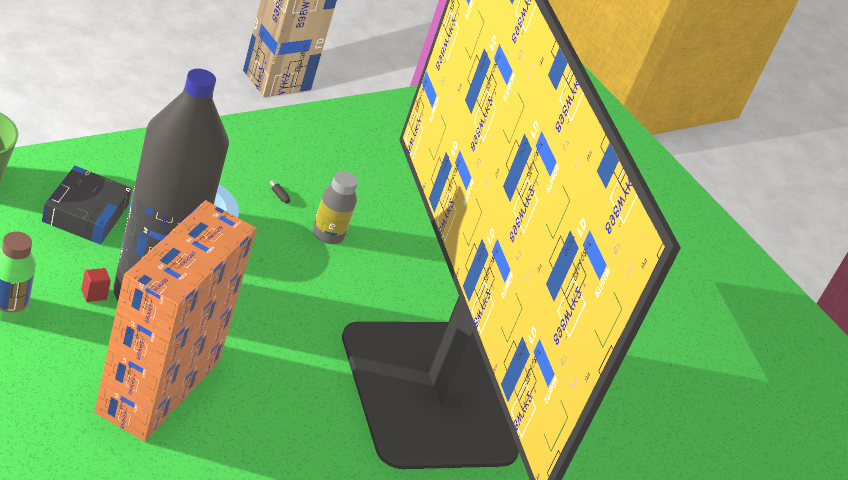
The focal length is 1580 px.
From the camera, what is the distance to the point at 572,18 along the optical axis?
3.969 m

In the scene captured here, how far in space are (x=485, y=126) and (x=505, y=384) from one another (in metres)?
0.277

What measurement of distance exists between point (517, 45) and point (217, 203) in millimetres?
486

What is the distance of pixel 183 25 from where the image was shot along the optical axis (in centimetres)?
374.6

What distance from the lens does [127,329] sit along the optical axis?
1574mm

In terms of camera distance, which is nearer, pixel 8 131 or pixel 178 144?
pixel 178 144

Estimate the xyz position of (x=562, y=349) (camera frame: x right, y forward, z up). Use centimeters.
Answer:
(13.2, 149.8, -10.4)

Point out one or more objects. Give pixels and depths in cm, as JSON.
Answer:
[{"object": "box", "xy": [173, 319], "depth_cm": 153.9}, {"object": "bottle", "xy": [336, 209], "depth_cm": 193.6}]

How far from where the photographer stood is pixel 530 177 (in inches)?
61.98

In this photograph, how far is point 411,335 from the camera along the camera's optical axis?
1.874 meters

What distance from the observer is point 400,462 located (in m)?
1.717

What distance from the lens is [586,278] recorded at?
57.39 inches

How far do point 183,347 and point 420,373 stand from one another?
329 mm

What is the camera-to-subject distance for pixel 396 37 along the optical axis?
396.6 cm

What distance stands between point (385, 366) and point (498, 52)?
401 mm

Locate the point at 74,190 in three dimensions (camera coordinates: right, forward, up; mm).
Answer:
(-414, 1869, 59)

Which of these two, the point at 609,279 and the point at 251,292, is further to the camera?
the point at 251,292

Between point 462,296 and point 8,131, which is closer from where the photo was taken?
point 462,296
